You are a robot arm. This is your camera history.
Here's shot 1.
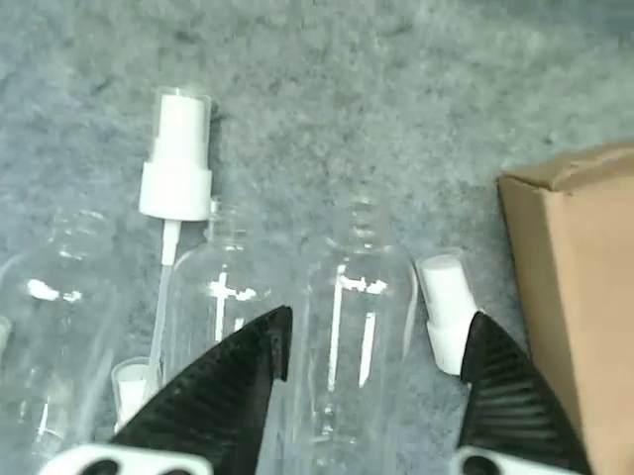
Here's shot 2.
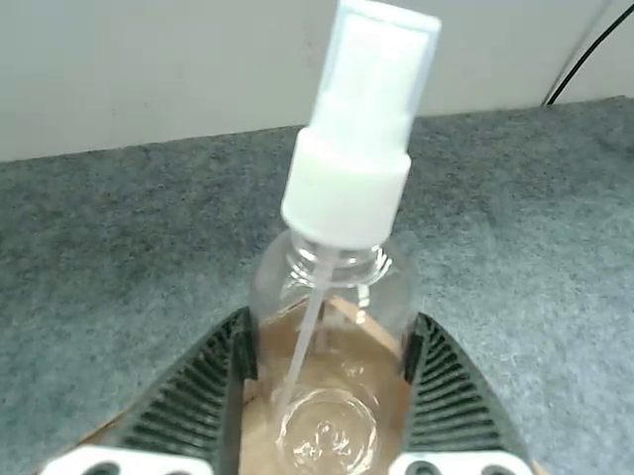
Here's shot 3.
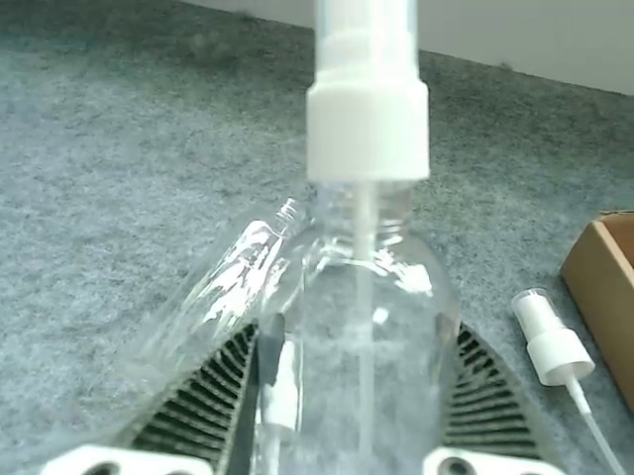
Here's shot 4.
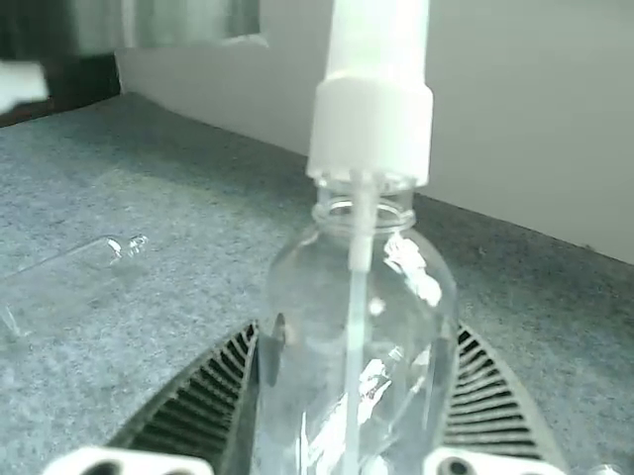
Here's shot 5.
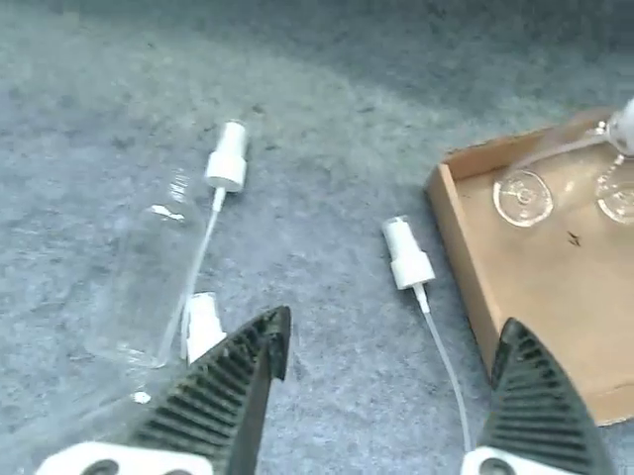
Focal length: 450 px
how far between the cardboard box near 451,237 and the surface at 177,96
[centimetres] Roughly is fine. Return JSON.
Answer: {"value_cm": 20}
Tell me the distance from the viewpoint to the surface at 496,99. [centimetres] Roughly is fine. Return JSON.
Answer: {"value_cm": 30}
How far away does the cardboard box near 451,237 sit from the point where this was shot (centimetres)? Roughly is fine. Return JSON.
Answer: {"value_cm": 26}
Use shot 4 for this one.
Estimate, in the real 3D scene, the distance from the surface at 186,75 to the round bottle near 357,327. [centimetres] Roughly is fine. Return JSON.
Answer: {"value_cm": 62}
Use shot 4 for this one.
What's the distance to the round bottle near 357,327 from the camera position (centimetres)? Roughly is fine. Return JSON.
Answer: {"value_cm": 9}
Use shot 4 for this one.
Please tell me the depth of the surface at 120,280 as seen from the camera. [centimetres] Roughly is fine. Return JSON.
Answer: {"value_cm": 36}
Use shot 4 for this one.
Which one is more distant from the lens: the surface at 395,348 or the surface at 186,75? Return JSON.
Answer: {"value": "surface at 186,75"}
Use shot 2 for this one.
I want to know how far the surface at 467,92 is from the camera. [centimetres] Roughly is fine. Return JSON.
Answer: {"value_cm": 32}
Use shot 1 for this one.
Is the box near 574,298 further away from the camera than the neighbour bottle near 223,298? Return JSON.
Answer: {"value": false}
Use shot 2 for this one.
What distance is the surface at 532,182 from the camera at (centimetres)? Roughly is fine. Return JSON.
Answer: {"value_cm": 28}
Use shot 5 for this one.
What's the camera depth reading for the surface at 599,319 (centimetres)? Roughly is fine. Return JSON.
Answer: {"value_cm": 27}
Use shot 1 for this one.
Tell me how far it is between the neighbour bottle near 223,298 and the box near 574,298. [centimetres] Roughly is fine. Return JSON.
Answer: {"value_cm": 12}
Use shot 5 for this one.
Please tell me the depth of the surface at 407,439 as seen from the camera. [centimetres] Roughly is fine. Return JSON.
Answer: {"value_cm": 26}
